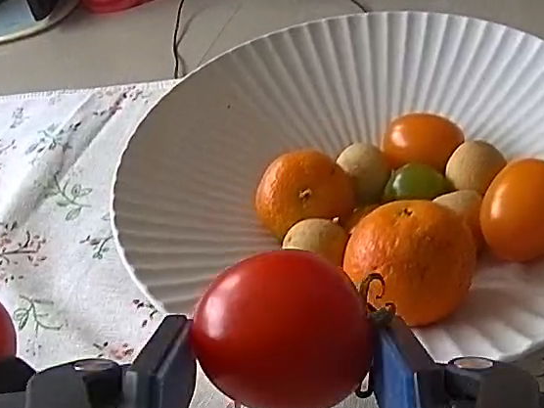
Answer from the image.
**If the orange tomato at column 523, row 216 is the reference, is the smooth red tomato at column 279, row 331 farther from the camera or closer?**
Closer

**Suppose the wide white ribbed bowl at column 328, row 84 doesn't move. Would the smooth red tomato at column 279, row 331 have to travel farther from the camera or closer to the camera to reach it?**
Farther

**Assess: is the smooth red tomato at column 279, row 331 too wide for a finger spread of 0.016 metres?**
Yes

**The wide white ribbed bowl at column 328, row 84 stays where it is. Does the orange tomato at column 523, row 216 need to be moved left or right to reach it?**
Left

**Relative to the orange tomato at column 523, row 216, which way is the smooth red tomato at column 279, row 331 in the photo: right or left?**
Left

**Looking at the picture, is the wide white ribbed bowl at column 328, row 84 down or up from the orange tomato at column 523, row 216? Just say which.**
Up

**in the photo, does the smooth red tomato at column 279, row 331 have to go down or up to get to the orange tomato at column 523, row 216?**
Up

